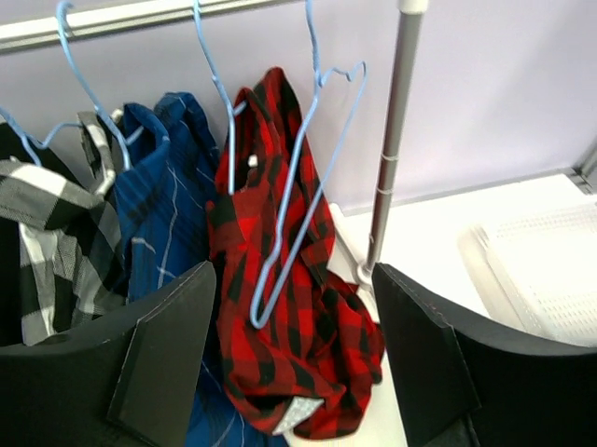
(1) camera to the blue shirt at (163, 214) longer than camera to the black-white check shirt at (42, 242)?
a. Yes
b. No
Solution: a. Yes
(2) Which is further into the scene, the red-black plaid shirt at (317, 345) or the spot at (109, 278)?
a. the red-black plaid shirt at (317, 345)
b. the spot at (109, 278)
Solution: a. the red-black plaid shirt at (317, 345)
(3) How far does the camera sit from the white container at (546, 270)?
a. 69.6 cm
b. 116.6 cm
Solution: a. 69.6 cm
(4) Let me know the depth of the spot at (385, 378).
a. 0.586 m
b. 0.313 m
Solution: a. 0.586 m
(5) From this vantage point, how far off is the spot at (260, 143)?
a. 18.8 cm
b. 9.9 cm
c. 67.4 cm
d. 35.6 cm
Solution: d. 35.6 cm
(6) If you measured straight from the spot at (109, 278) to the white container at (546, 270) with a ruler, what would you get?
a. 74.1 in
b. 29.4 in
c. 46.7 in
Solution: b. 29.4 in
